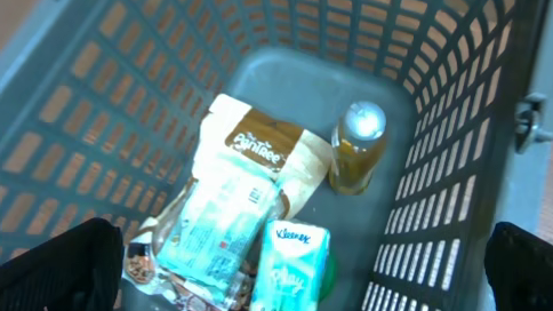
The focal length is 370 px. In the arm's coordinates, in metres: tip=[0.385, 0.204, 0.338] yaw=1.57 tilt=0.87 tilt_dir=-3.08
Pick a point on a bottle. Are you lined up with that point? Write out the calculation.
Bottle: at (359, 132)
Where the gripper would land, going straight down: (311, 261)
Gap right in the picture ≈ 0.037 m
Gap up in the picture ≈ 0.085 m
Picture right, in the arm's axes = (cos(yaw), sin(yaw)) = (cos(1.57), sin(1.57)) = (0.001, 1.000)
Picture up, in the arm's axes = (-sin(yaw), cos(yaw)) = (-1.000, 0.001)
Move = gap right · picture right + gap up · picture up = 0.037 · (0.001, 1.000) + 0.085 · (-1.000, 0.001) = (-0.085, 0.037) m
Goal = tip + move = (0.385, 0.204) + (-0.085, 0.037) = (0.300, 0.241) m
Length of the move = √((-0.085)² + 0.037²) = 0.093 m
Lined up (within 0.02 m)? 0.093 ≥ 0.02, so no
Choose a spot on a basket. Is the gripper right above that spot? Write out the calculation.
Basket: at (303, 7)
Where the gripper would land, going straight down: (311, 261)
Gap right in the picture ≈ -0.007 m
Gap up in the picture ≈ 0.252 m
Picture right, in the arm's axes = (cos(yaw), sin(yaw)) = (cos(1.57), sin(1.57)) = (0.001, 1.000)
Picture up, in the arm's axes = (-sin(yaw), cos(yaw)) = (-1.000, 0.001)
Move = gap right · picture right + gap up · picture up = -0.007 · (0.001, 1.000) + 0.252 · (-1.000, 0.001) = (-0.252, -0.007) m
Goal = tip + move = (0.385, 0.204) + (-0.252, -0.007) = (0.133, 0.197) m
Length of the move = √((-0.252)² + (-0.007)²) = 0.252 m
Lined up (within 0.02 m)? 0.252 ≥ 0.02, so no
